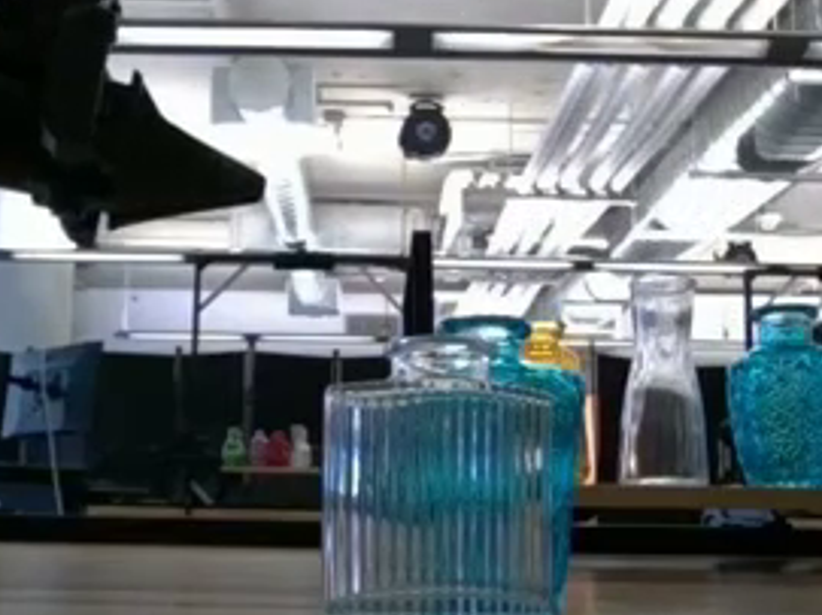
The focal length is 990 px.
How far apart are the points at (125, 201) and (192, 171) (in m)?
0.035
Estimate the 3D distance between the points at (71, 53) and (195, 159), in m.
0.096
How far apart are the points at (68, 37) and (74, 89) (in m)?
0.020
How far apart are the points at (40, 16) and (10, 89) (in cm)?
3.7
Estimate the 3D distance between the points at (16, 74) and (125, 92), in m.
0.049
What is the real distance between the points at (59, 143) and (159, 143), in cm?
9.0
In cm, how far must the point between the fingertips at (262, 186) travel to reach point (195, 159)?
3.6
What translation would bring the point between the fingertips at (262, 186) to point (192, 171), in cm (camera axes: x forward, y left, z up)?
-2.1, 3.0, 0.2
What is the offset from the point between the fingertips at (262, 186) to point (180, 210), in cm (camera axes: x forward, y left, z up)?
-0.3, 3.9, -1.2
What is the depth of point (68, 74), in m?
0.372
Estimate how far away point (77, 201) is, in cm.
47.7
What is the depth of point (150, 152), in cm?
45.7
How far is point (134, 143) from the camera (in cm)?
45.5
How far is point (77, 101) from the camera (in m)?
0.373
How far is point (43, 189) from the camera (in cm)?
44.5
